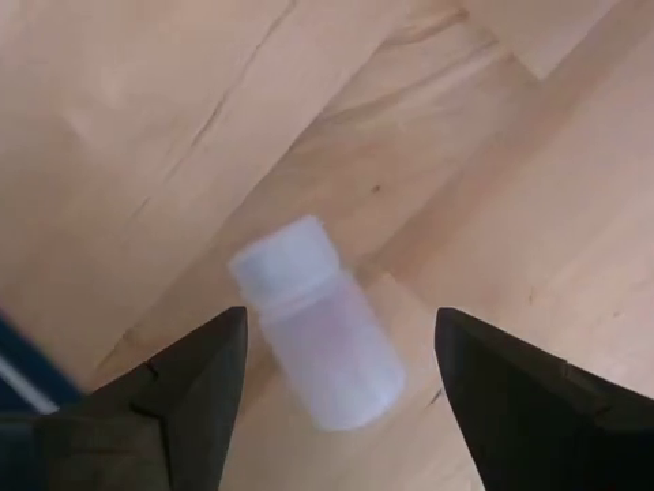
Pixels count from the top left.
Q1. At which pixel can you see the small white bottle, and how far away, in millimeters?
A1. (318, 340), 137 mm

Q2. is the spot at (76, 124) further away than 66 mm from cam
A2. yes

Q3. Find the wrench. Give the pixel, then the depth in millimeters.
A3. no wrench in view

